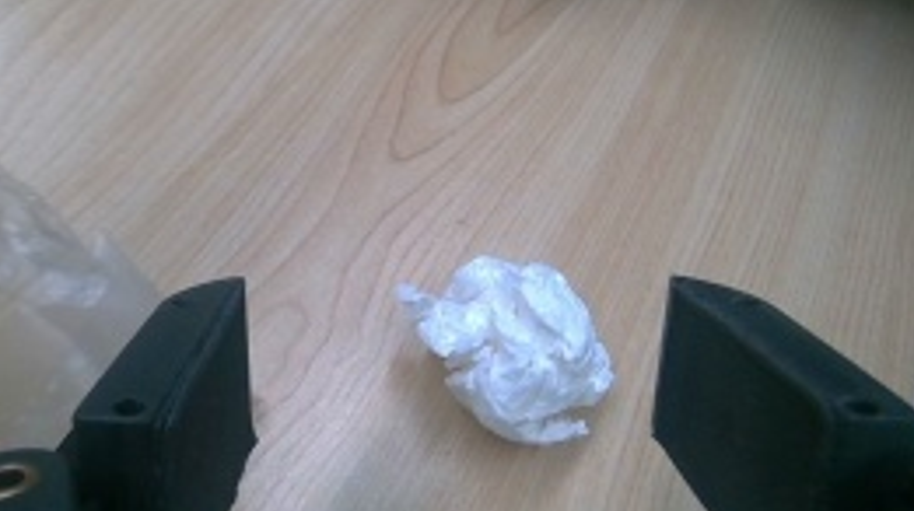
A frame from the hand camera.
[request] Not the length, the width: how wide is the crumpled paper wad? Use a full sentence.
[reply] Edge to edge, the crumpled paper wad spans 1.2 in.
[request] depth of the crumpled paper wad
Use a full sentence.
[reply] From the viewpoint of this photo, the crumpled paper wad is 5.6 in away.
